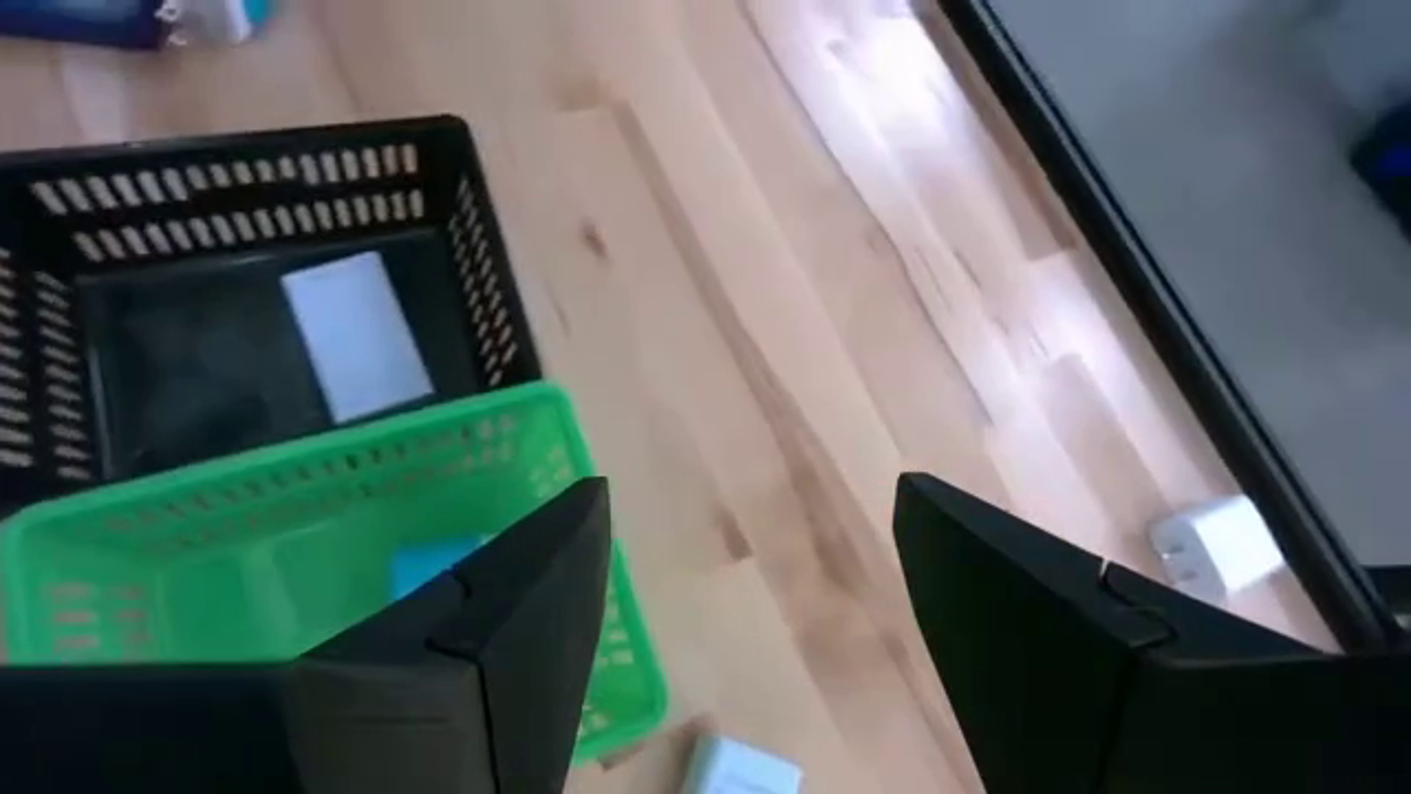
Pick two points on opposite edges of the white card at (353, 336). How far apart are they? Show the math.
Real size ≈ 3.5 cm
Endpoints: (310, 352), (405, 317)
Size in pixels = sqrt((405 - 310)^2 + (352 - 317)^2) = 101 px
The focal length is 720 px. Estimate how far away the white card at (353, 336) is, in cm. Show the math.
Depth = focal length * real size / size in pixels = 720 * 3.5 / 101 = 25.0 cm
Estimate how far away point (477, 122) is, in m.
0.328
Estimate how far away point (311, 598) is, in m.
0.247
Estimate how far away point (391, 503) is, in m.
0.264
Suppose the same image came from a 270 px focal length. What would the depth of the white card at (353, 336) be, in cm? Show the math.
Depth = focal length * real size / size in pixels = 270 * 3.5 / 101 = 9.4 cm
